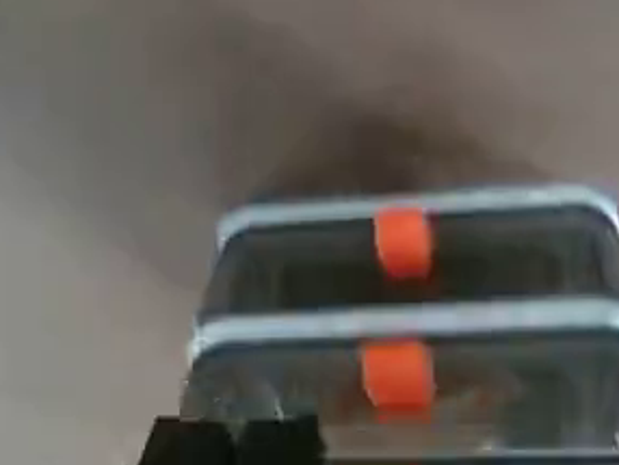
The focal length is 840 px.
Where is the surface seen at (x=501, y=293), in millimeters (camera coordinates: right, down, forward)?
(52, 17, 232)

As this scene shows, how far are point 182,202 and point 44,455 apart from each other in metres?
0.187

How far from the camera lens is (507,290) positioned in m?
0.232

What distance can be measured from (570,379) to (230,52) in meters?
0.129

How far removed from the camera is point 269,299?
0.812ft

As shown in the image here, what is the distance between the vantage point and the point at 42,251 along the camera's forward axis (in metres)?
0.307

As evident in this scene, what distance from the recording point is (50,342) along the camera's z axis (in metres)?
0.343

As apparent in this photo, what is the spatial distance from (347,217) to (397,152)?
0.026m

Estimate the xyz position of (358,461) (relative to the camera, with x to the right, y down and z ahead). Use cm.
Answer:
(1.1, 5.4, 20.0)

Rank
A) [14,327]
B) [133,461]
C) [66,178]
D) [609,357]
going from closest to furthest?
[609,357], [66,178], [14,327], [133,461]

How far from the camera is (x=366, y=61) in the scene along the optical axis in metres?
0.239

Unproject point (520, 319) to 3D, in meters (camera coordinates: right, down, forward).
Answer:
(0.056, 0.023, 0.224)

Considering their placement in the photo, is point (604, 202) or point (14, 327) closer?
point (604, 202)

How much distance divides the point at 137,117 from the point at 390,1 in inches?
3.47

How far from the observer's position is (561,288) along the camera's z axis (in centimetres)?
22.9

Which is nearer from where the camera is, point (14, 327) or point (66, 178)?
point (66, 178)

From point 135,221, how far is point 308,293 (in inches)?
3.09

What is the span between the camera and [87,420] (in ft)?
1.239

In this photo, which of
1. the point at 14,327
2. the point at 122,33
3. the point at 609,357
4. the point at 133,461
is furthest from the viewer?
the point at 133,461

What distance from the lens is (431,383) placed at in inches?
8.28

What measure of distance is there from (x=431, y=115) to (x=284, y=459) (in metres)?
0.144

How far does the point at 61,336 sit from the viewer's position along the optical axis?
33.9 cm

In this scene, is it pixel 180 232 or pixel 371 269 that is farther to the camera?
pixel 180 232
